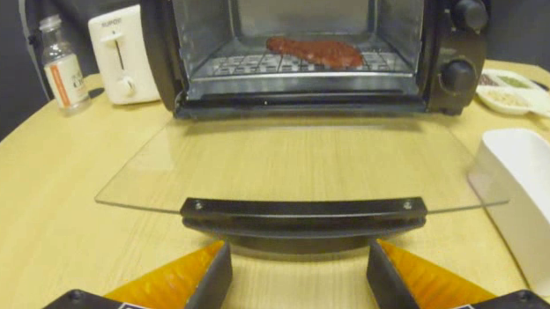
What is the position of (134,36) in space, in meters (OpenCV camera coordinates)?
(-0.192, -0.173, 0.312)

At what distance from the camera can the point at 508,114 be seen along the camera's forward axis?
0.27m

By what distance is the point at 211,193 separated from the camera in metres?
0.22

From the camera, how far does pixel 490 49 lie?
53.0cm

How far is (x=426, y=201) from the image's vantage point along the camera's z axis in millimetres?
191

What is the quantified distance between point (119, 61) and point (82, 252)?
292 mm

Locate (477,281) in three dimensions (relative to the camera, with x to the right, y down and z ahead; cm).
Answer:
(12.5, 9.8, 12.8)

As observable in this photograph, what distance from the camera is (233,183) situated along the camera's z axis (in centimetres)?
22.8

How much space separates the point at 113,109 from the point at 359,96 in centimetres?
36.2

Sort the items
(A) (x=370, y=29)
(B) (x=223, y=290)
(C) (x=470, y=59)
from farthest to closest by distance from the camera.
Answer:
(A) (x=370, y=29), (C) (x=470, y=59), (B) (x=223, y=290)

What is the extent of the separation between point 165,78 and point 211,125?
3.11 inches

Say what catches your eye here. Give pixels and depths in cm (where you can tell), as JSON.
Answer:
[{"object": "white toaster", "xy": [121, 54], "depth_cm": 32.6}, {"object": "small bottle", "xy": [63, 64]}, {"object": "round wooden table", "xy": [24, 221]}, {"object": "dark handle", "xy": [304, 217], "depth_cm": 14.5}, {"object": "empty white rectangular tray", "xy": [548, 208]}, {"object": "small white dish", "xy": [517, 91], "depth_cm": 30.0}]

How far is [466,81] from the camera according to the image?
0.743ft

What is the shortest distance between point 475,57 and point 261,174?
24.8 cm

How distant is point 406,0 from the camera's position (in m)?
0.25

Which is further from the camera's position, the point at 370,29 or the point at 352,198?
the point at 370,29

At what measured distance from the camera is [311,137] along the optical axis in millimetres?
272

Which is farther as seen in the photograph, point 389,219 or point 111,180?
point 111,180
